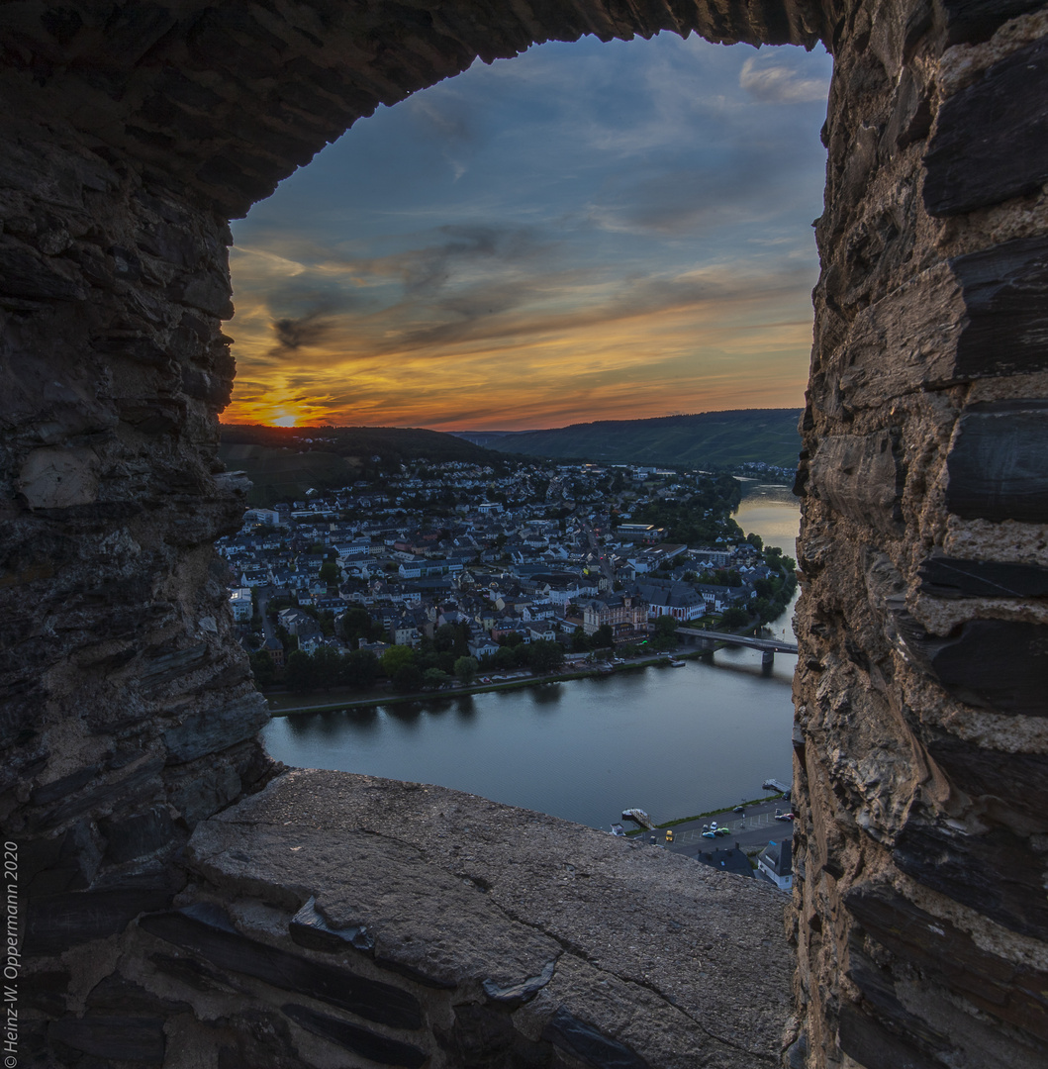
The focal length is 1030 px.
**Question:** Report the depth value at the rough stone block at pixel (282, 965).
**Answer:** 141.1 cm

